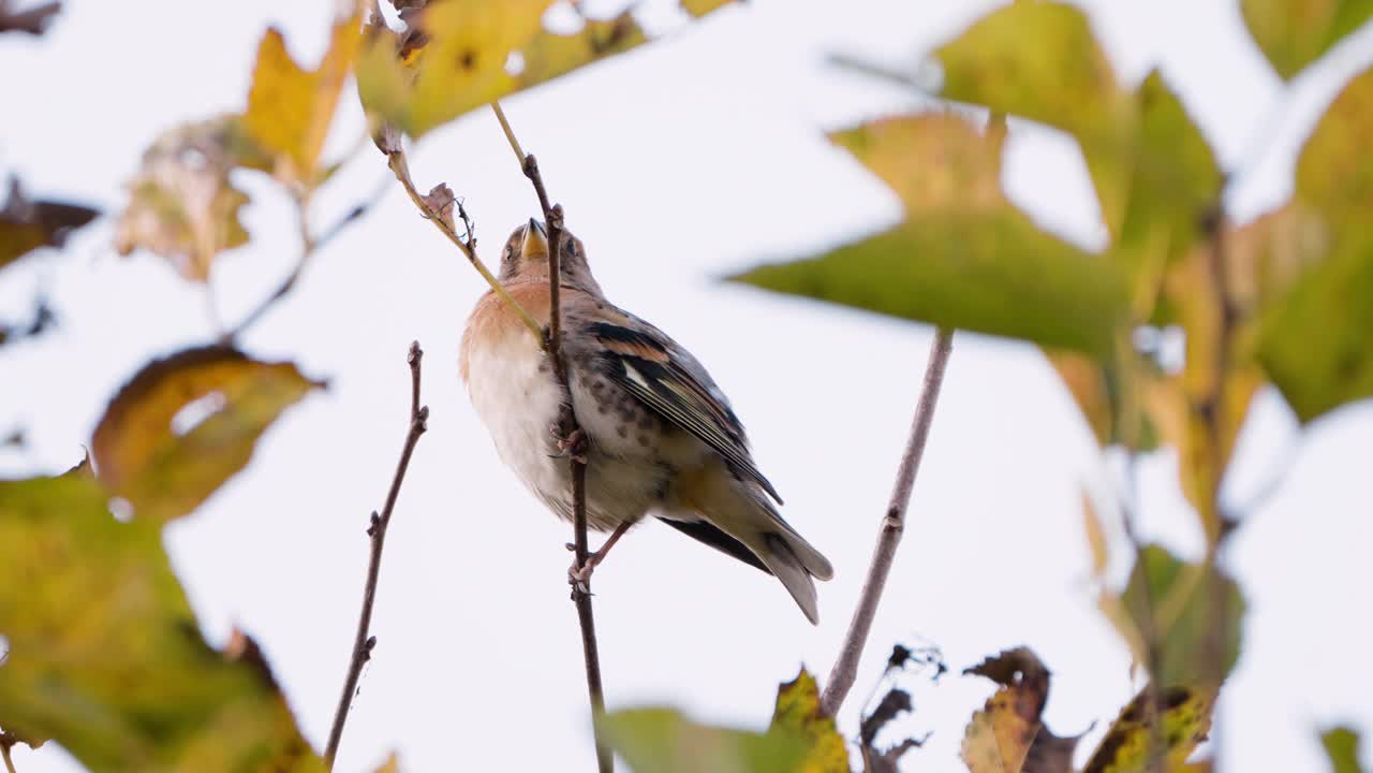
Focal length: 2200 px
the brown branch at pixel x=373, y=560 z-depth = 27.5 in.
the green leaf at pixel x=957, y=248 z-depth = 18.5 in.
